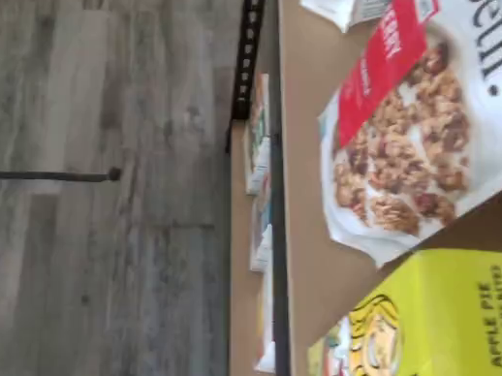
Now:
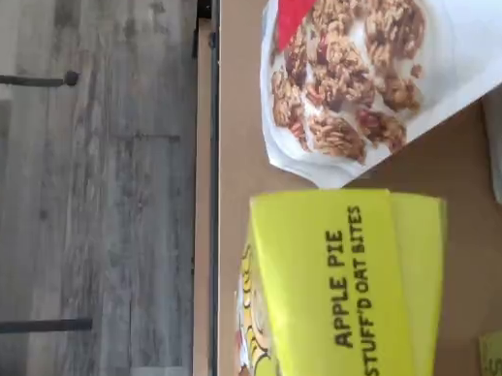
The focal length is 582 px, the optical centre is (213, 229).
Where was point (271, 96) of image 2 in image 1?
[333, 183]
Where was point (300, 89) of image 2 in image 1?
[363, 177]
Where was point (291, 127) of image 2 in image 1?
[353, 207]
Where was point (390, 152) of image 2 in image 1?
[442, 226]
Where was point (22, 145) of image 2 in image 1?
[68, 235]
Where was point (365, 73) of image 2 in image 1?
[421, 163]
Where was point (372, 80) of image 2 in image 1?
[427, 169]
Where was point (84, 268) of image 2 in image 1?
[123, 352]
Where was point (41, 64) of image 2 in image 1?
[87, 161]
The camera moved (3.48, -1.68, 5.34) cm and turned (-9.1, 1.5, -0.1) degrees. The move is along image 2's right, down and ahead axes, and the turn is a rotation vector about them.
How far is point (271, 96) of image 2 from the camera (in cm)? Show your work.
Same point in image 1: (333, 183)
Lens distortion: small
Corrected for the turn = (333, 183) rotated by (9.1, -1.5, 0.1) degrees = (320, 89)
Shift in x = 320 - 271 = 49 px
Pixels from centre = 320 - 213 = 107 px
Depth = (focal length · move right - pixels from centre · move ahead) / shift = (582 · 3.48 - 107 · 5.34) / 49 = (2025.36 - 571.38) / 49 = 1453.98 / 49 = 29.7 cm
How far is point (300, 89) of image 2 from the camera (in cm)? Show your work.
Same point in image 1: (363, 177)
Lens distortion: small
Corrected for the turn = (363, 177) rotated by (9.1, -1.5, 0.1) degrees = (351, 83)
Shift in x = 351 - 300 = 51 px
Pixels from centre = 351 - 213 = 138 px
Depth = (focal length · move right - pixels from centre · move ahead) / shift = (582 · 3.48 - 138 · 5.34) / 51 = (2025.36 - 736.92) / 51 = 1288.44 / 51 = 25.3 cm
